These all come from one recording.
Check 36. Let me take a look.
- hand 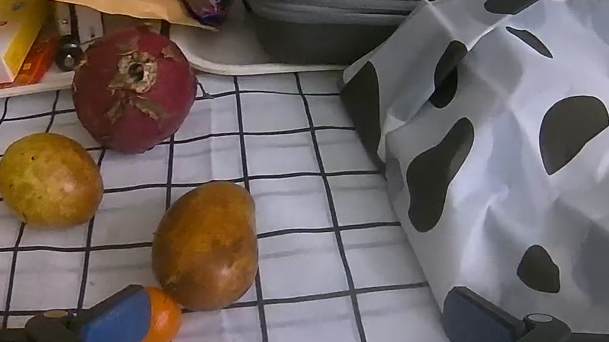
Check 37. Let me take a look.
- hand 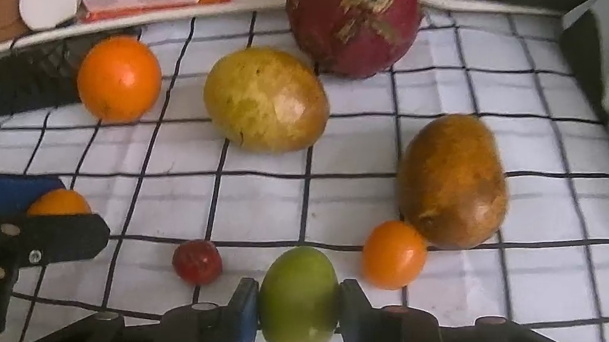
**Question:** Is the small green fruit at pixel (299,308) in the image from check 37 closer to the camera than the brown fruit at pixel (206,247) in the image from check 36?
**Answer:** Yes

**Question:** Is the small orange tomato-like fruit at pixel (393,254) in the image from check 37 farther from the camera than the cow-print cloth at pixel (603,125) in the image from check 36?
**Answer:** No

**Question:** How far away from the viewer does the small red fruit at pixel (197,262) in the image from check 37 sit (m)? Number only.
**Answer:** 0.191

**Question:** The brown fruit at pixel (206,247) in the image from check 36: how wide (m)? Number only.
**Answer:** 0.049

